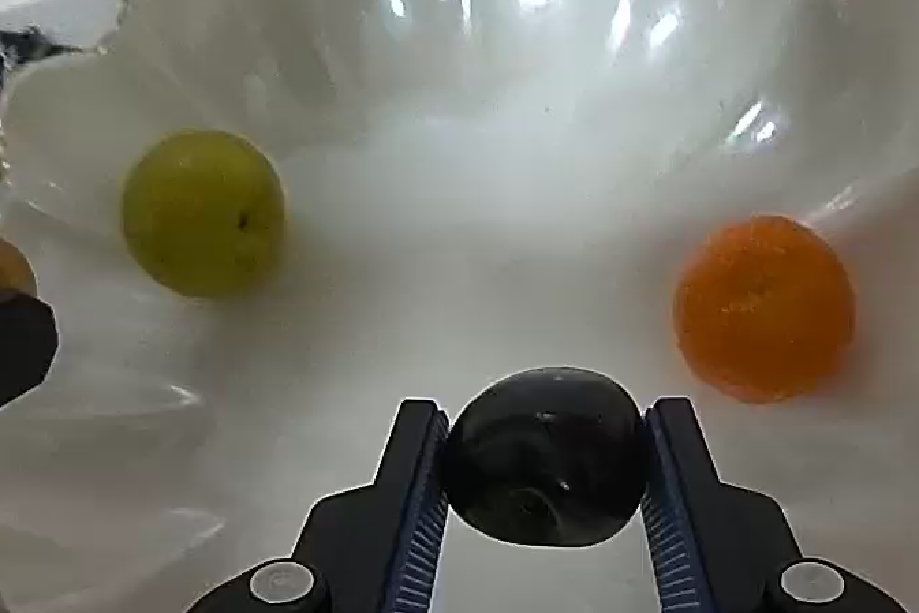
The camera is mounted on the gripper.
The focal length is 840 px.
how wide the orange fruit at 762,296 is (mm)? Answer: 44 mm.
the depth at the orange fruit at 762,296 (mm)? Answer: 190 mm.
farther from camera: the green round fruit at 201,198 or the scalloped white bowl? Answer: The scalloped white bowl.
